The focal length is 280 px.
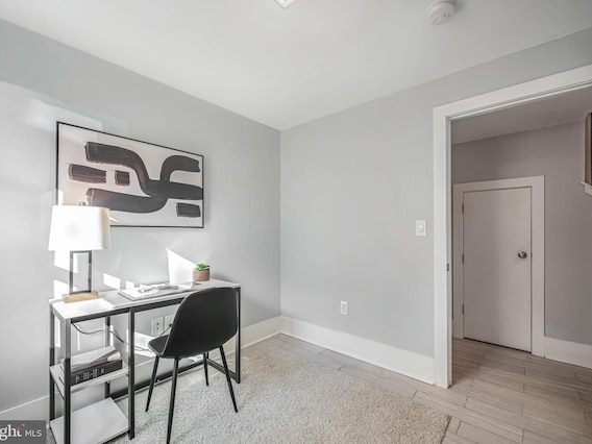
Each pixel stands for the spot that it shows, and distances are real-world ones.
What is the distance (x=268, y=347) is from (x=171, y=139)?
2.14 m

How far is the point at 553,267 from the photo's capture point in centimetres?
258

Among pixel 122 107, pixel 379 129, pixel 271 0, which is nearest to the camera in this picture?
pixel 271 0

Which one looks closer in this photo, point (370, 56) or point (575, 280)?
point (370, 56)

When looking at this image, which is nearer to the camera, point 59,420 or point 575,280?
point 59,420

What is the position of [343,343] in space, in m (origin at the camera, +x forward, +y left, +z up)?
(2.70, -0.47, -1.18)

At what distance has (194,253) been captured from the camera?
97.6 inches

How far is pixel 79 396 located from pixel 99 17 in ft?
7.52

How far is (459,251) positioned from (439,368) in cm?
159

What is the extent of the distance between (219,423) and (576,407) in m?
2.34

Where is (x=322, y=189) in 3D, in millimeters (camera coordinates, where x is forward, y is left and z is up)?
(2900, -288, 344)

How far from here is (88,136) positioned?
1896mm

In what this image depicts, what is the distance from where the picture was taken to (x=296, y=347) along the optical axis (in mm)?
2809

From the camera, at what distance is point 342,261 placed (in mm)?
2747

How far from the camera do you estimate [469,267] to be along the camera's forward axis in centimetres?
312

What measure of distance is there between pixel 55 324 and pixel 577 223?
4200 mm

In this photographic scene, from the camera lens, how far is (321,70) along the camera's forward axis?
81.6 inches

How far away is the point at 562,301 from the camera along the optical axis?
2534 mm

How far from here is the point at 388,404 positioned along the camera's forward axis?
185 cm

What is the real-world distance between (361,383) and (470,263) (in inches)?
77.0

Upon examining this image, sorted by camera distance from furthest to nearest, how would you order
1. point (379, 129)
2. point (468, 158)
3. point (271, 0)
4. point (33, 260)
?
point (468, 158)
point (379, 129)
point (33, 260)
point (271, 0)

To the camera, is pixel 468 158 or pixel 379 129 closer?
pixel 379 129

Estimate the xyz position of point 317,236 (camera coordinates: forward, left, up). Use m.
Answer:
(2.95, -0.24, -0.15)
